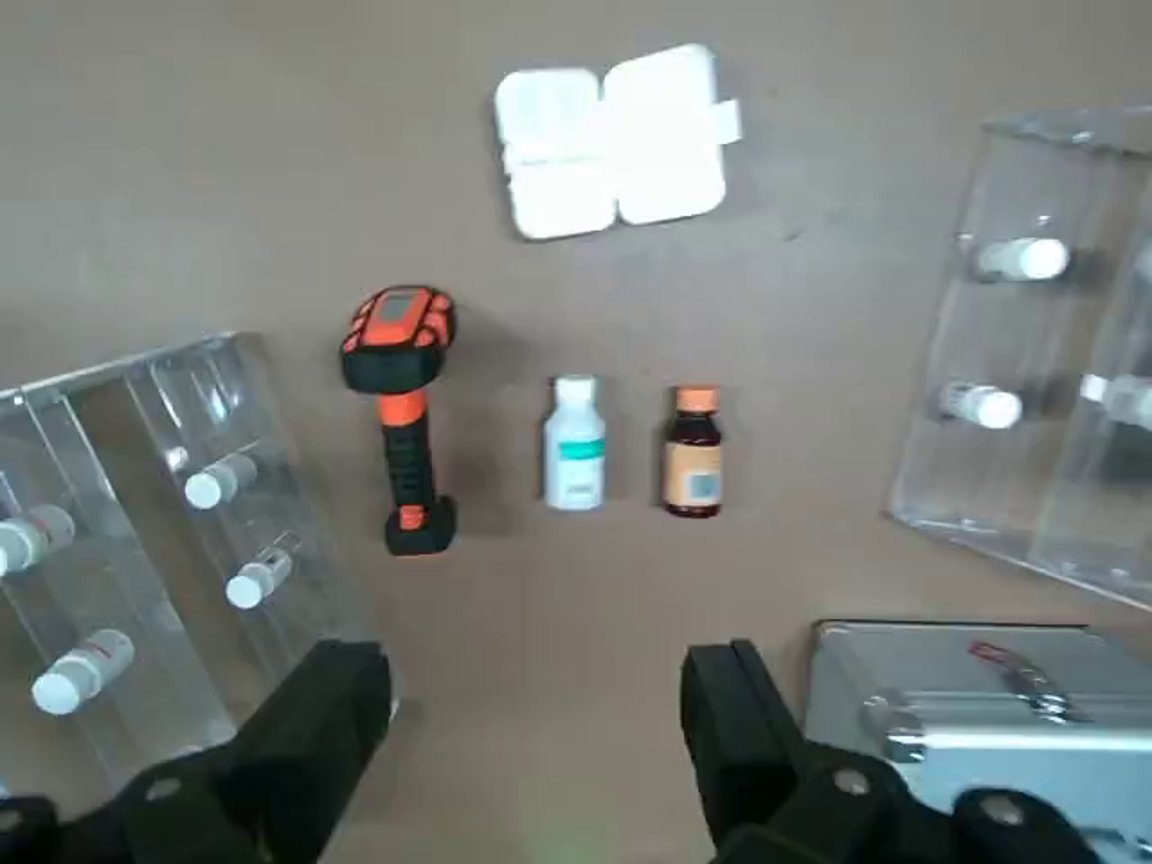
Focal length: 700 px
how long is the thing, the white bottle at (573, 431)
approx. 10.1 centimetres
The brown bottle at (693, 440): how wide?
approx. 4.2 centimetres
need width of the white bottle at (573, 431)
approx. 4.4 centimetres
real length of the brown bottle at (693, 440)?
approx. 9.9 centimetres
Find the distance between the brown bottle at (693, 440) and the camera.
approx. 52.7 centimetres
